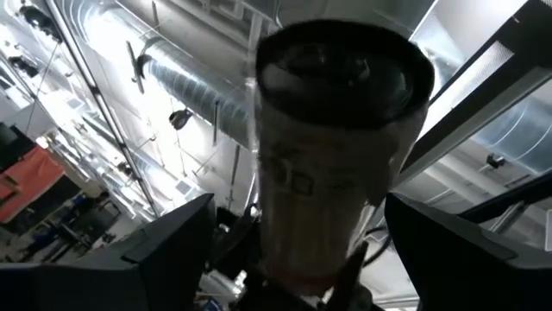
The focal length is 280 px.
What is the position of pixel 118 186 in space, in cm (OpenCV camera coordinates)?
(-295.0, 52.5, 514.4)

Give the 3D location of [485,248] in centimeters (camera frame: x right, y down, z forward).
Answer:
(4.7, 2.1, 6.3)

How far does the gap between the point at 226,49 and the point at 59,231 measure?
13.952 feet

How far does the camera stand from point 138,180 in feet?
17.368

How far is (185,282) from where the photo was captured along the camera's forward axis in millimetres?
79

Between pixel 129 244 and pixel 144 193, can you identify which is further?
pixel 144 193

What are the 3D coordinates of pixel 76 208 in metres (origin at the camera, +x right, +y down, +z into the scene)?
(-3.437, 0.867, 4.719)

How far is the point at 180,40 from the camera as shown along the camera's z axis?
2818mm

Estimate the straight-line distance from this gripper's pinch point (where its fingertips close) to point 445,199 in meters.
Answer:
2.966

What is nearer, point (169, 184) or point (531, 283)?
point (531, 283)

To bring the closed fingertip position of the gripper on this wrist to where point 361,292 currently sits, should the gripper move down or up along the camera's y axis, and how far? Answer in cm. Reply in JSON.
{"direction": "down", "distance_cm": 6.8}

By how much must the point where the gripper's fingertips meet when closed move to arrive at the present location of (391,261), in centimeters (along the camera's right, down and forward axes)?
(148.3, 134.4, 355.2)

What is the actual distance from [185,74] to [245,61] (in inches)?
24.03

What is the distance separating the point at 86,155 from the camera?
4932 millimetres

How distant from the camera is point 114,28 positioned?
2812 millimetres

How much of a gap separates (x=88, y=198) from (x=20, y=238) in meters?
1.037

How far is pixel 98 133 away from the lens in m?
4.986

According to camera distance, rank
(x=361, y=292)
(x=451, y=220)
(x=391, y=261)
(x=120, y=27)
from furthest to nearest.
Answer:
(x=391, y=261), (x=120, y=27), (x=361, y=292), (x=451, y=220)

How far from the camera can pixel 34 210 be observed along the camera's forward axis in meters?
4.461

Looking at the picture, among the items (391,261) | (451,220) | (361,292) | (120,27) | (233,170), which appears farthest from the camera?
(233,170)

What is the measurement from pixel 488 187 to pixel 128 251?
284.7 cm

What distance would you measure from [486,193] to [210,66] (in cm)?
277.6

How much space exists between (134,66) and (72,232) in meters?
3.305

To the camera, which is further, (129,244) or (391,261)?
(391,261)

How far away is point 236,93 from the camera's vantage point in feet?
8.771

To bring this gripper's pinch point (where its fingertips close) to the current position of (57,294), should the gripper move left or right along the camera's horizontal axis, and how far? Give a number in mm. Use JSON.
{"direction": "left", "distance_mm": 41}

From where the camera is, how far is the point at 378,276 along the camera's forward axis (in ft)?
12.960
